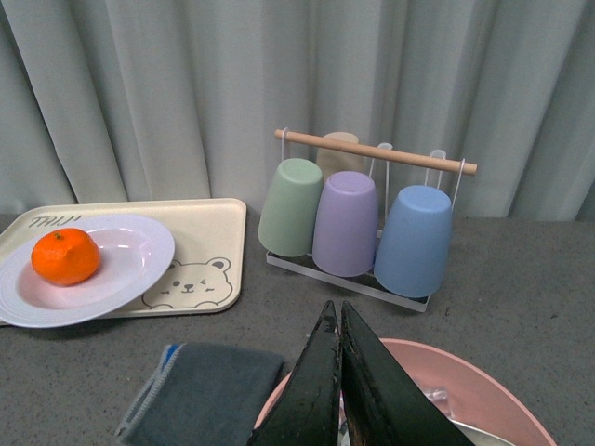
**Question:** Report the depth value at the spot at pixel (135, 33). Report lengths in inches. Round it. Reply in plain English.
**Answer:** From the lens, the spot at pixel (135, 33) is about 19 inches away.

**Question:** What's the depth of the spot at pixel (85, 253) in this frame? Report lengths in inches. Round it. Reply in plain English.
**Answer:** In camera coordinates, the spot at pixel (85, 253) has a depth of 19 inches.

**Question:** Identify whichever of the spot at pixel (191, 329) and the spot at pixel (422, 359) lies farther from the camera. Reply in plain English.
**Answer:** In terms of distance to the camera, between the spot at pixel (191, 329) and the spot at pixel (422, 359) the larger belongs to the spot at pixel (191, 329).

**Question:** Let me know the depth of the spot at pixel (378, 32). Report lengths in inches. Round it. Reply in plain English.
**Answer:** From the look of it, the spot at pixel (378, 32) is 19 inches from the camera.

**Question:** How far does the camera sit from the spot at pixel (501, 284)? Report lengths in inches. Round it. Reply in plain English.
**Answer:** The distance from the camera to the spot at pixel (501, 284) is 20 inches.

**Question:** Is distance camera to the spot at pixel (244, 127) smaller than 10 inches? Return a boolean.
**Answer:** false

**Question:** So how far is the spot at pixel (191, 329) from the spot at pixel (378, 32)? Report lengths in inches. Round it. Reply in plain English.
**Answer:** The vector from the spot at pixel (191, 329) to the spot at pixel (378, 32) has a length of 18 inches.

